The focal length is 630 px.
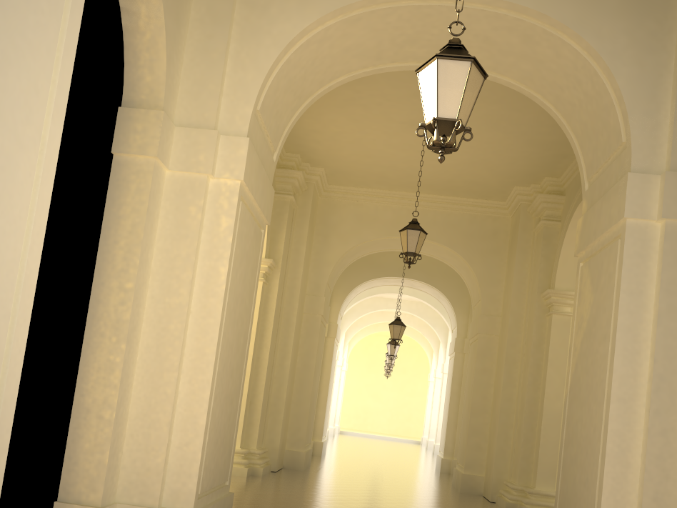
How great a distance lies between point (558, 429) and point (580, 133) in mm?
6386

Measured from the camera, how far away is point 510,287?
44.1ft

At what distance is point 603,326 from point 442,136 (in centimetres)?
277

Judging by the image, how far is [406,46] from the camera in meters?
7.41

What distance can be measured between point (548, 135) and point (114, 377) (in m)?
8.63

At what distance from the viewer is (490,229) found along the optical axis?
14.6m

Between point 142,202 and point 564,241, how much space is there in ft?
28.1

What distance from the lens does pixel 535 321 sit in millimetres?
12302

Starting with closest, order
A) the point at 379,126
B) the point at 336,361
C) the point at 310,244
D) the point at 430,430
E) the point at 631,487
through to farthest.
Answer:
the point at 631,487
the point at 379,126
the point at 310,244
the point at 336,361
the point at 430,430

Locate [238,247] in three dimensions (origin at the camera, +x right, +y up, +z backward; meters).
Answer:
(-1.00, 0.06, -6.29)

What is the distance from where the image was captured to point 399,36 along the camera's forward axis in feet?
23.7

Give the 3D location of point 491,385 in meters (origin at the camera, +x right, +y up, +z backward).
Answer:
(3.43, -2.92, -13.76)

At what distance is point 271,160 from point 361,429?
3426cm

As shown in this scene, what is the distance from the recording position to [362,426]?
39.4m

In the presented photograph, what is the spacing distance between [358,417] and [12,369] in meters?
38.3

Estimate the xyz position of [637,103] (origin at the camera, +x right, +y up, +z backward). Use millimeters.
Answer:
(2763, 1363, -6102)

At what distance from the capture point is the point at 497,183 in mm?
13560

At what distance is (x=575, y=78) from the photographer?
6.79m

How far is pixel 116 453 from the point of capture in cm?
538

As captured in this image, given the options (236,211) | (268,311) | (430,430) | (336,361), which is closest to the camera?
(236,211)

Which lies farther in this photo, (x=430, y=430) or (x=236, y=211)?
(x=430, y=430)

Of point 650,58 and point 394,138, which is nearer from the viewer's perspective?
point 650,58

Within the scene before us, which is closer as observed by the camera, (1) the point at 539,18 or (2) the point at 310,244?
(1) the point at 539,18
